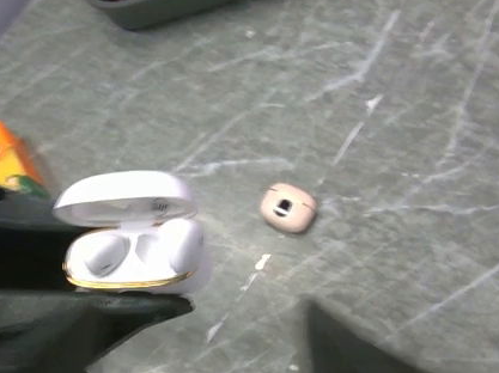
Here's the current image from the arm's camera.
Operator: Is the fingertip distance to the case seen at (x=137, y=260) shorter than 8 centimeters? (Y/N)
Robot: Y
